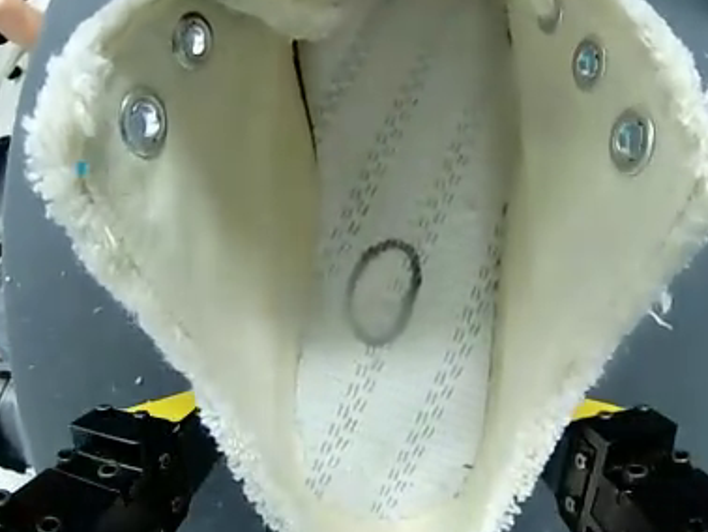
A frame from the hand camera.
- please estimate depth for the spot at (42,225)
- Depth: 14.5 cm.
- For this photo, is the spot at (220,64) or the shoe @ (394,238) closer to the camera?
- It's the spot at (220,64).
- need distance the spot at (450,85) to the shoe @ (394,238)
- roughly 6.3 cm
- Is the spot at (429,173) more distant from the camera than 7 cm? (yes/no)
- Yes
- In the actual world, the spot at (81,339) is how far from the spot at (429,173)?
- Around 15.9 cm.
